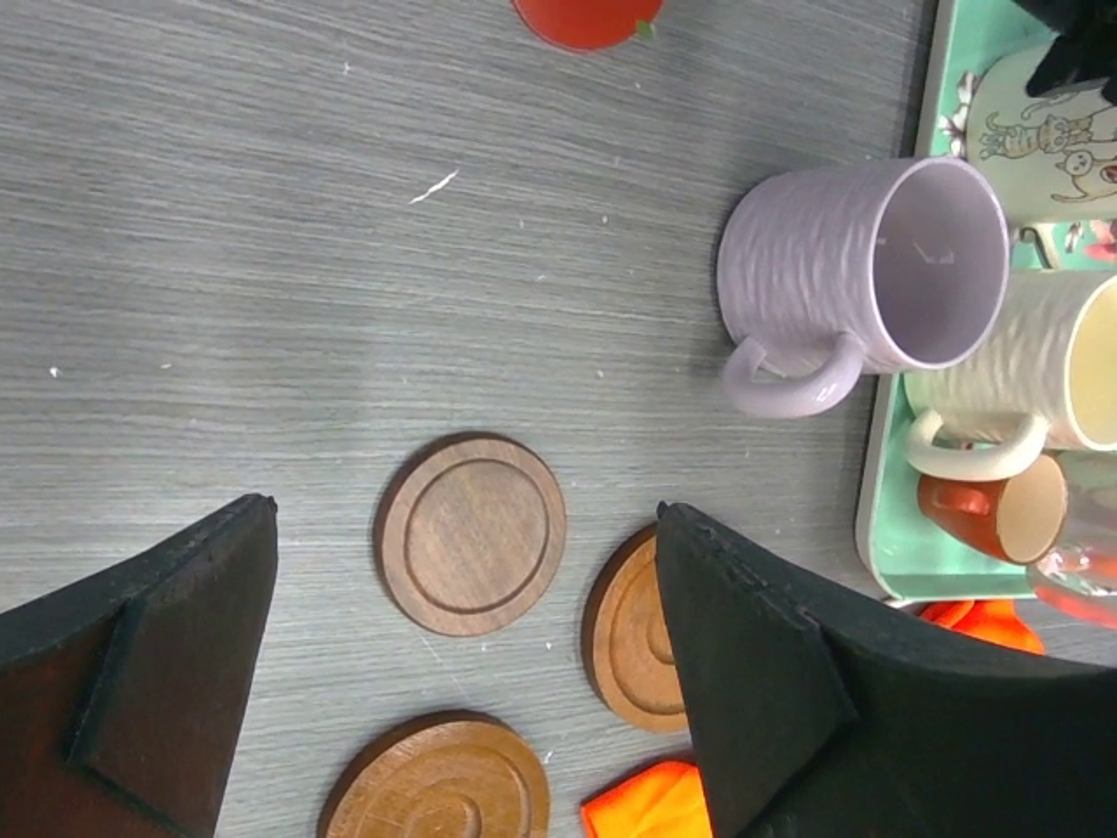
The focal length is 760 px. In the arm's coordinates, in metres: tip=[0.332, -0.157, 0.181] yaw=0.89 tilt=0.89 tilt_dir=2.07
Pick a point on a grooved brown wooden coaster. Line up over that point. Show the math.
Grooved brown wooden coaster: pixel (622, 636)
Going straight down, the gripper lands at: (289, 443)
Gap right in the image ~ 0.157 m
Gap up in the image ~ -0.100 m
Image right, in the arm's axes = (cos(yaw), sin(yaw)) = (cos(0.89), sin(0.89)) = (0.629, 0.777)
Image up, in the arm's axes = (-sin(yaw), cos(yaw)) = (-0.777, 0.629)
Move = gap right * image right + gap up * image up = 0.157 * (0.629, 0.777) + (-0.100) * (-0.777, 0.629) = (0.176, 0.059) m
Goal = tip + move = (0.332, -0.157) + (0.176, 0.059) = (0.508, -0.098) m
Length of the move = sqrt(0.176**2 + 0.059**2) = 0.186 m
Lined up before moving (within 0.02 m)? 0.186 >= 0.02, so no
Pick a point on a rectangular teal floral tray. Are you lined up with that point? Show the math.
Rectangular teal floral tray: pixel (920, 563)
Going straight down, the gripper lands at: (289, 443)
Gap right in the image ~ 0.382 m
Gap up in the image ~ -0.089 m
Image right, in the arm's axes = (cos(yaw), sin(yaw)) = (cos(0.89), sin(0.89)) = (0.629, 0.777)
Image up, in the arm's axes = (-sin(yaw), cos(yaw)) = (-0.777, 0.629)
Move = gap right * image right + gap up * image up = 0.382 * (0.629, 0.777) + (-0.089) * (-0.777, 0.629) = (0.309, 0.241) m
Goal = tip + move = (0.332, -0.157) + (0.309, 0.241) = (0.641, 0.084) m
Length of the move = sqrt(0.309**2 + 0.241**2) = 0.392 m
Lined up (within 0.02 m)? 0.392 >= 0.02, so no
